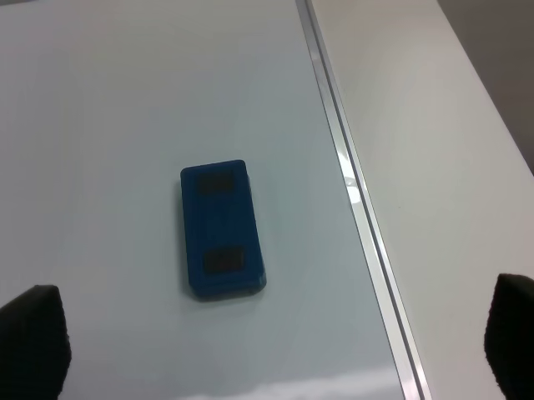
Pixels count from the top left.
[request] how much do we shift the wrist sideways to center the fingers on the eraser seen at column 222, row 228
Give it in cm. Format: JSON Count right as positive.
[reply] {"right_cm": -3.0}
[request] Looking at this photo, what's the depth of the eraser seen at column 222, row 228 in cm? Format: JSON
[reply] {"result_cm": 38.5}
